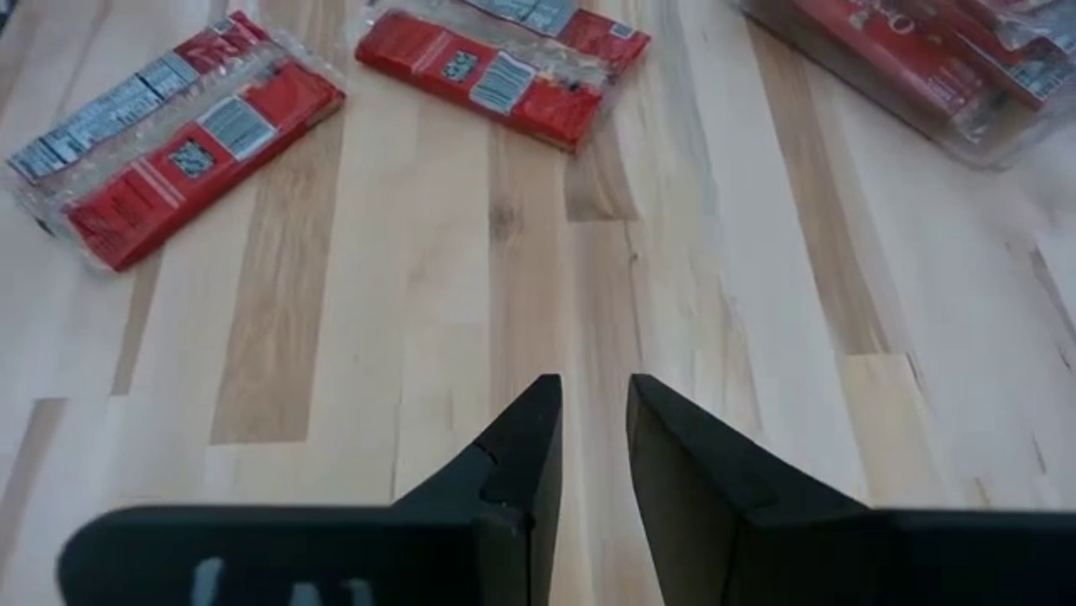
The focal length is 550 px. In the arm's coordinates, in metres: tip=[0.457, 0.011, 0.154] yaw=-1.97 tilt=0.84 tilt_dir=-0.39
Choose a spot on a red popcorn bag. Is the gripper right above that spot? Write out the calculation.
Red popcorn bag: pixel (525, 64)
Spot straight below the gripper: (572, 505)
Gap right in the picture ≈ -0.027 m
Gap up in the picture ≈ 0.251 m
Picture right, in the arm's axes = (cos(yaw), sin(yaw)) = (cos(-1.97), sin(-1.97)) = (-0.389, -0.921)
Picture up, in the arm's axes = (-sin(yaw), cos(yaw)) = (0.921, -0.389)
Move = gap right × picture right + gap up × picture up = -0.027 × (-0.389, -0.921) + 0.251 × (0.921, -0.389) = (0.242, -0.073) m
New position = tip + move = (0.457, 0.011) + (0.242, -0.073) = (0.699, -0.062) m
Distance to move = √(0.242² + (-0.073)²) = 0.253 m
Lined up (within 0.02 m)? 0.253 ≥ 0.02, so no
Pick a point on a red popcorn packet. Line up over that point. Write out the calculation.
Red popcorn packet: pixel (162, 143)
Spot straight below the gripper: (572, 505)
Gap right in the picture ≈ -0.228 m
Gap up in the picture ≈ 0.185 m
Picture right, in the arm's axes = (cos(yaw), sin(yaw)) = (cos(-1.97), sin(-1.97)) = (-0.389, -0.921)
Picture up, in the arm's axes = (-sin(yaw), cos(yaw)) = (0.921, -0.389)
Move = gap right × picture right + gap up × picture up = -0.228 × (-0.389, -0.921) + 0.185 × (0.921, -0.389) = (0.259, 0.138) m
New position = tip + move = (0.457, 0.011) + (0.259, 0.138) = (0.716, 0.149) m
Distance to move = √(0.259² + 0.138²) = 0.293 m
Lined up already (within 0.02 m)? 0.293 ≥ 0.02, so no
